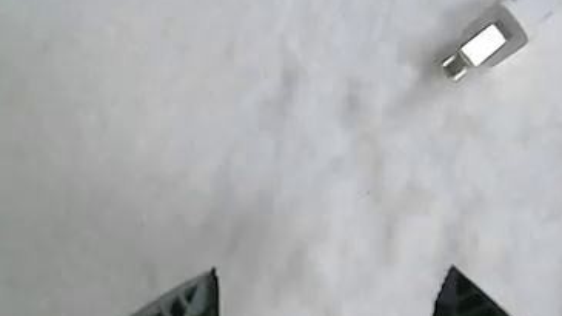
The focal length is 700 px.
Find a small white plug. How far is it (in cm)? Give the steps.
Position in the image: (502, 30)
Endpoints: (502, 2), (530, 37)
Apparent span = sqrt((530 - 502)^2 + (37 - 2)^2) = 45 px
Actual span: about 1.1 cm
Distance from the camera = focal length * actual span / apparent span = 700 * 1.1 / 45 = 17.1 cm
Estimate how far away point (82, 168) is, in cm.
18.5
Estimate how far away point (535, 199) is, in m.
0.170
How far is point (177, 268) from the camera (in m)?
0.174
